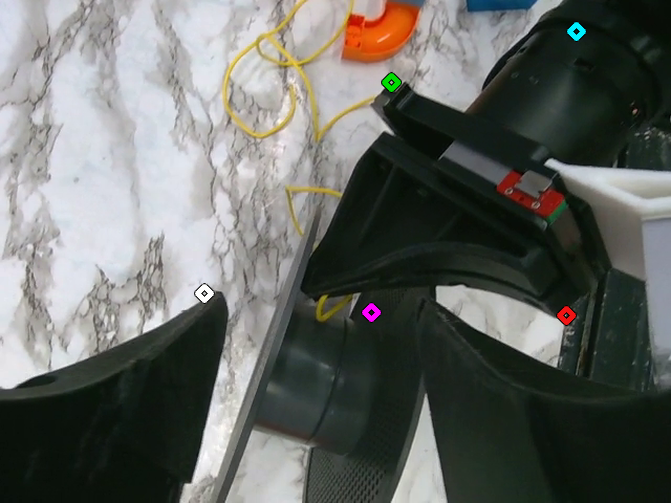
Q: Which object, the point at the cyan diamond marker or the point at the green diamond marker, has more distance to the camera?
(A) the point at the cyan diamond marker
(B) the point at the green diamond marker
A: B
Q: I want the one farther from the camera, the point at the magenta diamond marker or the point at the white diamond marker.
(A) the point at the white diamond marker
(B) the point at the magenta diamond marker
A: A
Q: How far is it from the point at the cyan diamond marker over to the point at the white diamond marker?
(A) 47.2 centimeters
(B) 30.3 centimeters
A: B
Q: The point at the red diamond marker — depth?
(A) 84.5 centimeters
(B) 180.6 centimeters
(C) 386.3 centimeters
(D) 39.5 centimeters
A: D
